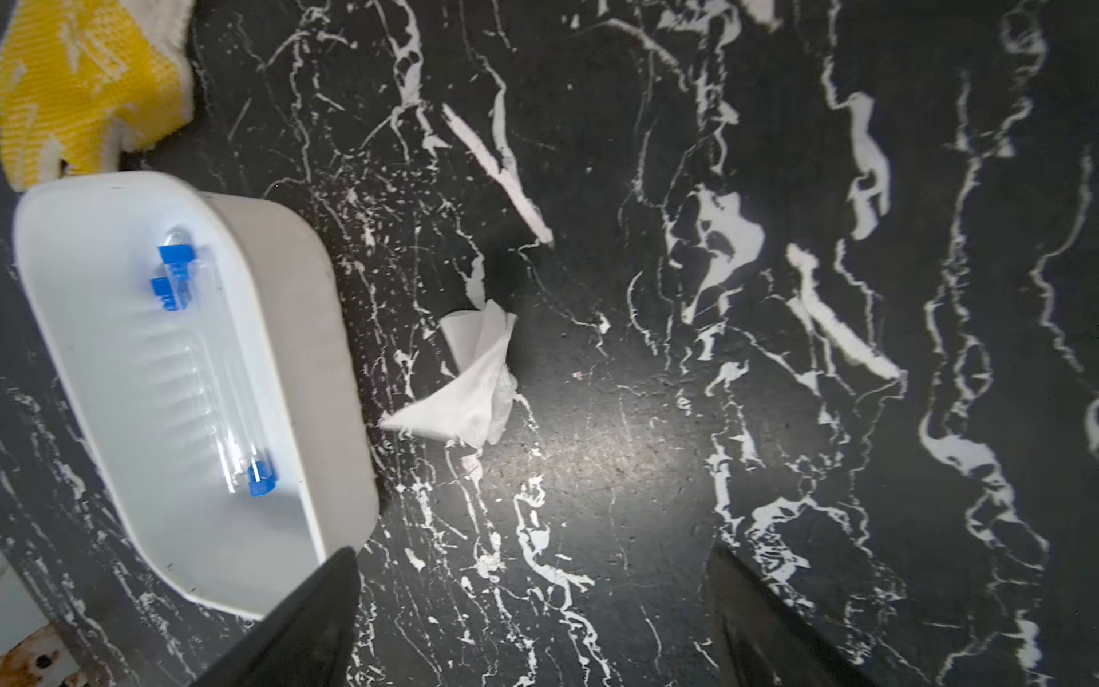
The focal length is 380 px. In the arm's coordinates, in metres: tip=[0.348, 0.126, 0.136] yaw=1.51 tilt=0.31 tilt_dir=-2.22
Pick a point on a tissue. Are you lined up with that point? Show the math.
Tissue: at (475, 379)
Going straight down, the gripper lands at: (594, 382)
Gap right in the image: about -0.069 m
Gap up in the image: about -0.006 m
Image right, in the arm's axes = (cos(yaw), sin(yaw)) = (cos(1.51), sin(1.51)) = (0.061, 0.998)
Image up, in the arm's axes = (-sin(yaw), cos(yaw)) = (-0.998, 0.061)
Move = gap right * image right + gap up * image up = -0.069 * (0.061, 0.998) + (-0.006) * (-0.998, 0.061) = (0.002, -0.069) m
Goal = tip + move = (0.348, 0.126) + (0.002, -0.069) = (0.350, 0.057) m
Distance to move = sqrt(0.002^2 + (-0.069)^2) = 0.069 m
Lined up (within 0.02 m)? 0.069 >= 0.02, so no
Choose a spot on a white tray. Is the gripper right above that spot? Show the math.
White tray: at (309, 310)
Going straight down, the gripper lands at: (594, 382)
Gap right in the image: about -0.149 m
Gap up in the image: about 0.034 m
Image right, in the arm's axes = (cos(yaw), sin(yaw)) = (cos(1.51), sin(1.51)) = (0.061, 0.998)
Image up, in the arm's axes = (-sin(yaw), cos(yaw)) = (-0.998, 0.061)
Move = gap right * image right + gap up * image up = -0.149 * (0.061, 0.998) + 0.034 * (-0.998, 0.061) = (-0.043, -0.147) m
Goal = tip + move = (0.348, 0.126) + (-0.043, -0.147) = (0.305, -0.021) m
Distance to move = sqrt((-0.043)^2 + (-0.147)^2) = 0.153 m
Lined up (within 0.02 m)? 0.153 >= 0.02, so no
